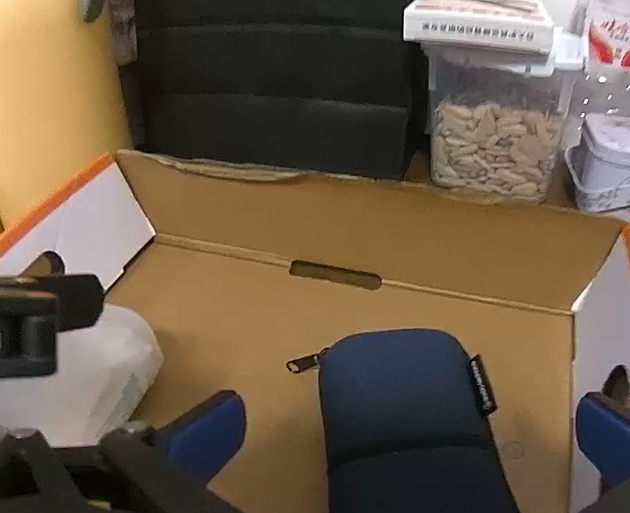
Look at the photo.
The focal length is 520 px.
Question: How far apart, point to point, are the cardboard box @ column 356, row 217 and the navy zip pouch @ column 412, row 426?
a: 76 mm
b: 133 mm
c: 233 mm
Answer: b

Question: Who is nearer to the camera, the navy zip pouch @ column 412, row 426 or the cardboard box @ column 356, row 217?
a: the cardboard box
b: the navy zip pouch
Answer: b

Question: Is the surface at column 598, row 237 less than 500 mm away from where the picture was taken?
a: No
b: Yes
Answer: b

